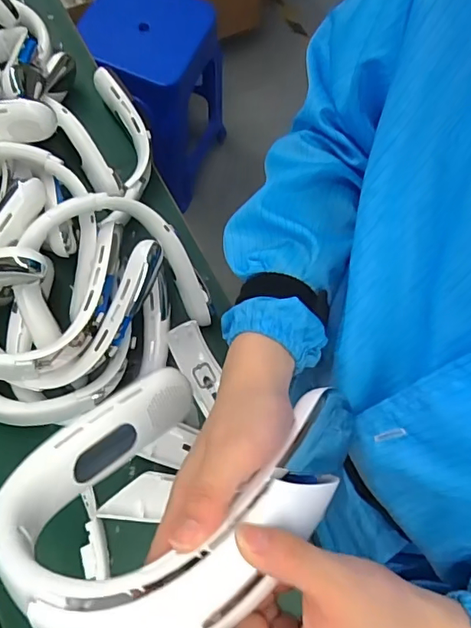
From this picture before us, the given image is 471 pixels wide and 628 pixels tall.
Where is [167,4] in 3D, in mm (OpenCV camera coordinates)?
(-171, -760, 1192)

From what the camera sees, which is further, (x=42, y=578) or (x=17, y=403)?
(x=17, y=403)

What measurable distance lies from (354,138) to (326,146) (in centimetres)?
2.2

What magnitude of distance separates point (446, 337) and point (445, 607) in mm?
133

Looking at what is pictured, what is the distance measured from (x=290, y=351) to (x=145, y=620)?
0.161 metres

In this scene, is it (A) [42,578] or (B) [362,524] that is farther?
(B) [362,524]

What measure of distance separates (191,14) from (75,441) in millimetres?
1253

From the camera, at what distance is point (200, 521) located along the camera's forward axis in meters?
0.228

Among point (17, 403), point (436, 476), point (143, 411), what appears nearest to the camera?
point (436, 476)

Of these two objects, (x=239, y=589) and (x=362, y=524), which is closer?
(x=239, y=589)

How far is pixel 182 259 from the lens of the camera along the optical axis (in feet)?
1.899

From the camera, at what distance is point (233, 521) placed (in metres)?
0.238

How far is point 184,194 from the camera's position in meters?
1.777

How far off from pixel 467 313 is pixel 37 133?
0.502 meters

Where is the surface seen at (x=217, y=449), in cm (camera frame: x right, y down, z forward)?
(-1.0, 6.8, 24.7)

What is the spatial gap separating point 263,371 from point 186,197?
1578 mm

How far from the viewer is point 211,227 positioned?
1.874 metres

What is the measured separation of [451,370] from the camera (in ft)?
0.824

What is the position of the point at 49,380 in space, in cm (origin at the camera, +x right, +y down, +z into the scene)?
(-19.8, 7.0, 50.2)

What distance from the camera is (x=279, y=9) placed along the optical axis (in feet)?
6.489

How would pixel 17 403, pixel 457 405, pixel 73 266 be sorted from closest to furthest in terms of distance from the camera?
pixel 457 405 → pixel 17 403 → pixel 73 266

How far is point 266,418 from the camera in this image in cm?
25.5

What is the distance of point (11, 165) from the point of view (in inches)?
23.10
